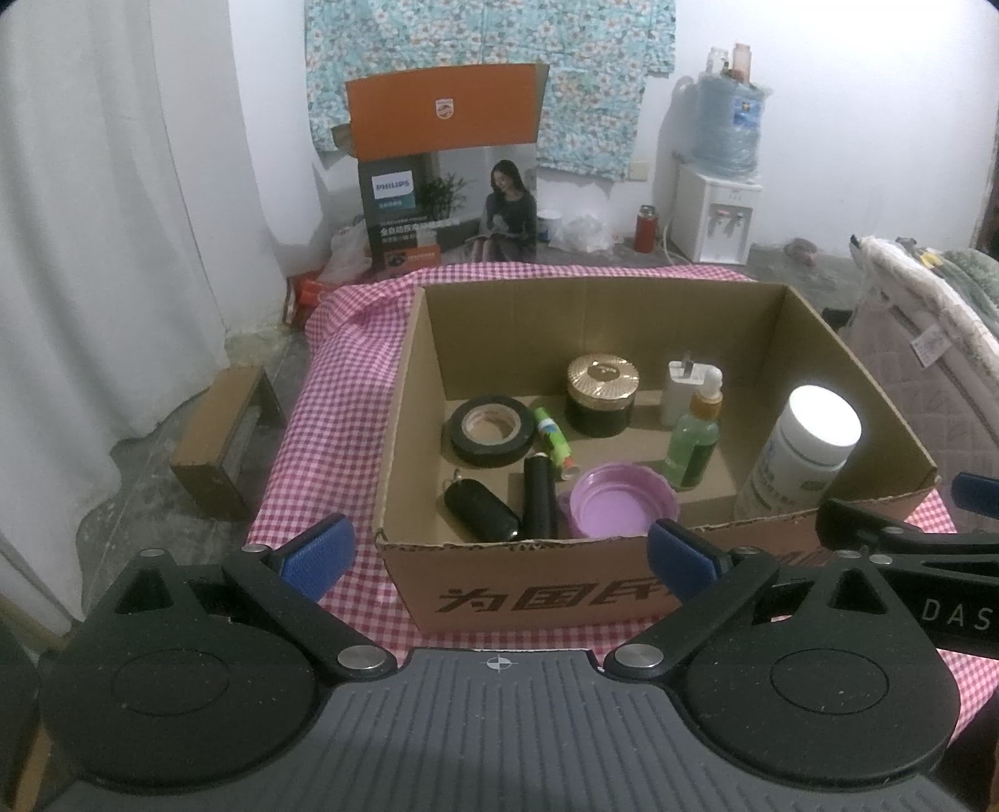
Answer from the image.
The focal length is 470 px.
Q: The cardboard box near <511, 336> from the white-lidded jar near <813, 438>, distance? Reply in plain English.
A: A string stretched from the cardboard box near <511, 336> to the white-lidded jar near <813, 438> would measure 22.5 cm.
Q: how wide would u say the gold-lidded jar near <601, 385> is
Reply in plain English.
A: The gold-lidded jar near <601, 385> is roughly 4.9 cm across.
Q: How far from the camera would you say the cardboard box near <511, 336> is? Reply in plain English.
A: The depth of the cardboard box near <511, 336> is 35.2 cm.
